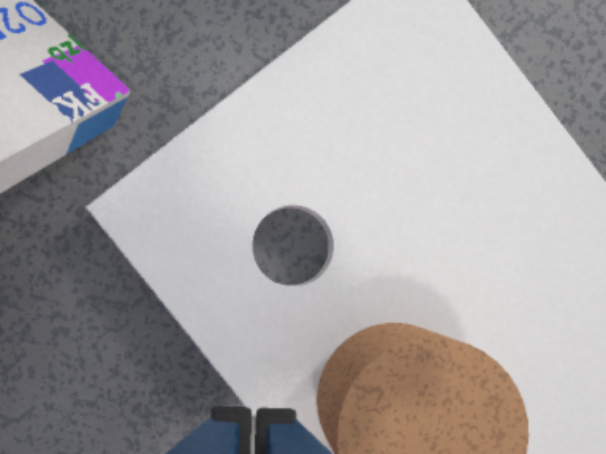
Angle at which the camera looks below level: 82 degrees
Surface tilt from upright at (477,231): 90 degrees
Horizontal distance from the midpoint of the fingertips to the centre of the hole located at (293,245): 4.0 cm
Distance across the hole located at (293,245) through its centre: 2.5 cm
